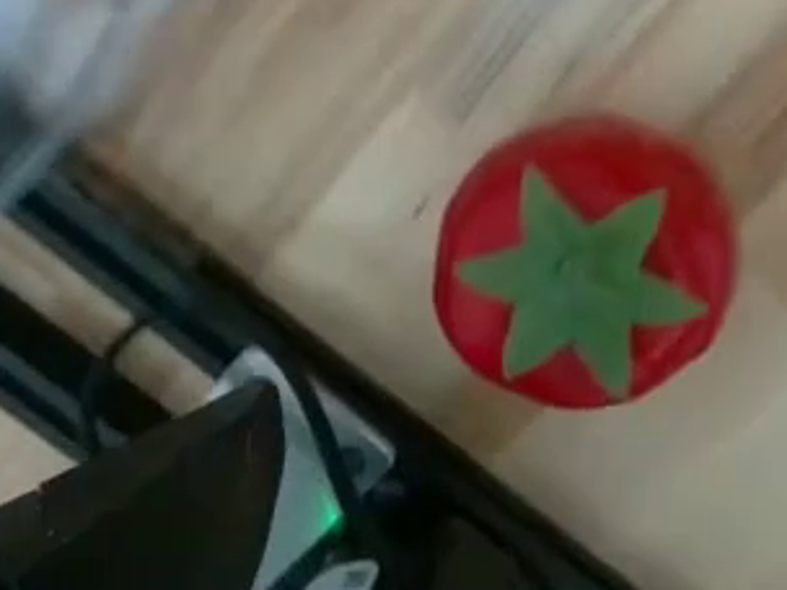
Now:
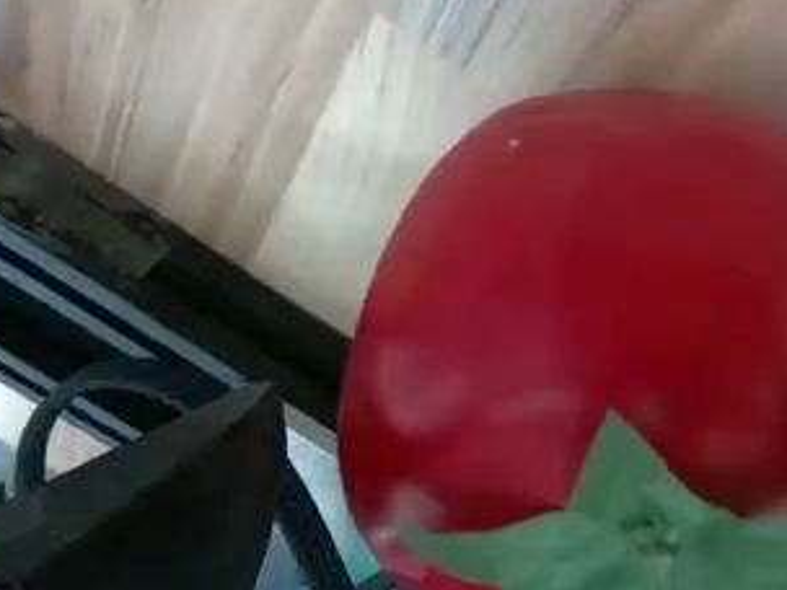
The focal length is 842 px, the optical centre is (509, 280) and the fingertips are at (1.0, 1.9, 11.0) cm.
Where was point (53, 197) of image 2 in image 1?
[128, 207]
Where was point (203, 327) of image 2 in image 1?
[231, 308]
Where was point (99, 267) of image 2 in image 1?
[162, 253]
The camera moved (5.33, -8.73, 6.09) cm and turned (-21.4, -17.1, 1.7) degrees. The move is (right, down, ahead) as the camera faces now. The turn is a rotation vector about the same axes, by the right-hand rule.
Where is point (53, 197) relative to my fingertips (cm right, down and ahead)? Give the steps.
Match in image 1: (128, 207)
Lens distortion: small
Corrected for the turn = (128, 207) rotated by (21.4, 17.1, -1.7) degrees = (375, -108)
Parallax in x = 375 − 53 = 322 px
Pixels from centre = 375 − 509 = -134 px
Depth = (focal length × move right − pixels from centre × move ahead) ÷ parallax = (842 × 5.33 − (-134) × 6.09) ÷ 322 = (4487.86 − (-816.06)) ÷ 322 = 5303.92 ÷ 322 = 16.5 cm
Right of the camera = (x − centre x) × depth ÷ focal length = (53 − 509) × 16.5 ÷ 842 = -8.9 cm
Down from the camera = (y − centre y) × depth ÷ focal length = (197 − 280) × 16.5 ÷ 842 = -1.6 cm
Offset = (right, down, depth) − fingertips = (-8.9, -1.6, 16.5) − (1.0, 1.9, 11.0) = (-9.9, -3.5, 5.5) cm
If I closed now, would that point be between the fingertips? no
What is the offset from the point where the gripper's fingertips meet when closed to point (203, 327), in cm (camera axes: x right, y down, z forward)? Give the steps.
Match in image 1: (231, 308)
Lens distortion: small
Corrected for the turn = (231, 308) rotated by (21.4, 17.1, -1.7) degrees = (483, -9)
Parallax in y = -9 − 327 = -336 px
Pixels from centre = -9 − 280 = -289 px
Depth = (focal length × move down − pixels from centre × move ahead) ÷ parallax = (842 × (-8.73) − (-289) × 6.09) ÷ (-336) = (-7350.66 − (-1760.01)) ÷ (-336) = -5590.65 ÷ (-336) = 16.6 cm
Right of the camera = (x − centre x) × depth ÷ focal length = (203 − 509) × 16.6 ÷ 842 = -6.0 cm
Down from the camera = (y − centre y) × depth ÷ focal length = (327 − 280) × 16.6 ÷ 842 = 0.9 cm
Offset = (right, down, depth) − fingertips = (-6.0, 0.9, 16.6) − (1.0, 1.9, 11.0) = (-7.0, -1.0, 5.6) cm
If I closed now, would that point be between the fingertips? no
